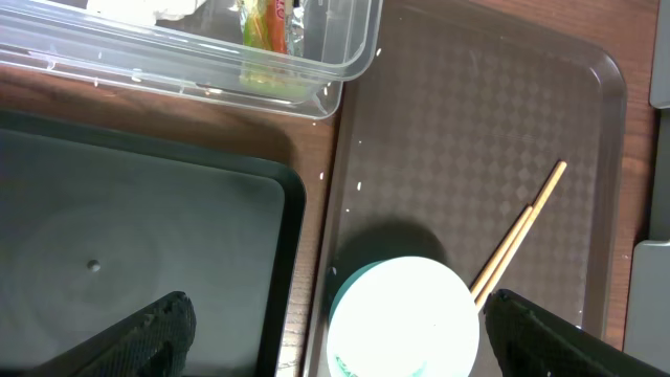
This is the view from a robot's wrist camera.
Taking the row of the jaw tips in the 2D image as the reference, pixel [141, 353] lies below it.
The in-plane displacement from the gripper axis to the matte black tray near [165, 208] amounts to 0.125 metres left and 0.050 metres down.
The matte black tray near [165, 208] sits 0.198 metres from the gripper's fingertips.
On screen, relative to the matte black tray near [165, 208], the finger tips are lower.
